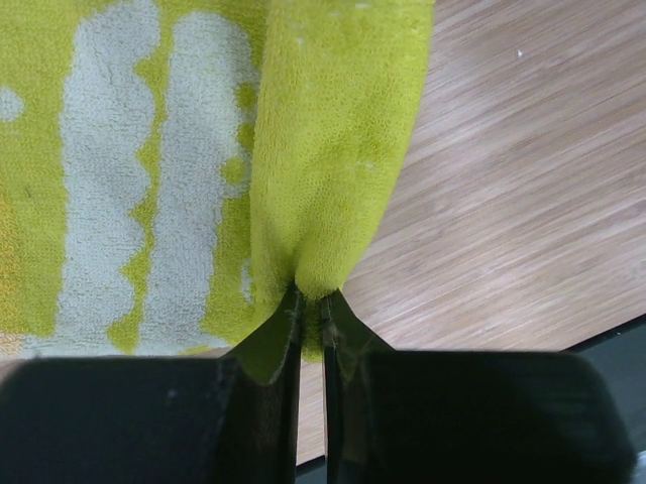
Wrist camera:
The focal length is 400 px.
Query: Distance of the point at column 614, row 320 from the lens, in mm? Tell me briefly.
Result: The distance from the camera to the point at column 614, row 320 is 194 mm.
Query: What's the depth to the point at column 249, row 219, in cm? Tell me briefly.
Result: Measured from the camera, the point at column 249, row 219 is 13.0 cm away.
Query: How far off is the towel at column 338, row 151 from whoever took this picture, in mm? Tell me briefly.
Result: The depth of the towel at column 338, row 151 is 112 mm.
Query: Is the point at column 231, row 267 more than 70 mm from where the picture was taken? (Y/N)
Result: Y
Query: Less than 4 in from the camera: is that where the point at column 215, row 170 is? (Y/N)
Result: N
